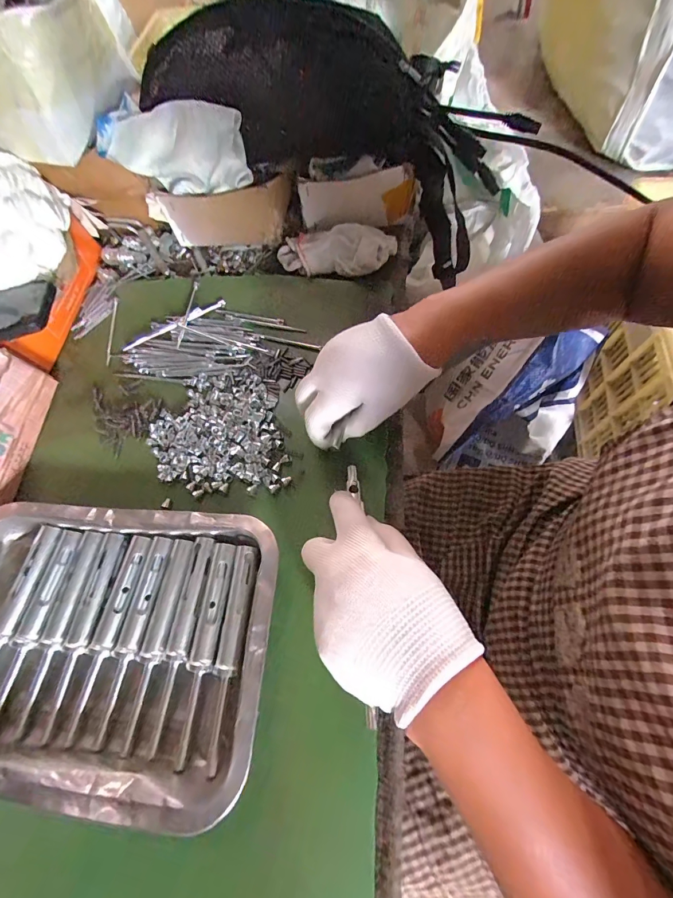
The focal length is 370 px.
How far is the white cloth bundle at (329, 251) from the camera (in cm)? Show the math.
Endpoints: (277, 251), (397, 250)
Actual size ≈ 13.2 cm
Size in the image = √((397 - 277)² + (251 - 250)²) = 120 px
Depth = focal length × actual size / size in the image = 370 × 13.2 / 120 = 40.7 cm
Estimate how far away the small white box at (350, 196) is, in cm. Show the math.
Endpoints: (300, 209), (415, 192)
Actual size ≈ 12.9 cm
Size in the image = √((415 - 300)² + (209 - 192)²) = 116 px
Depth = focal length × actual size / size in the image = 370 × 12.9 / 116 = 41.1 cm
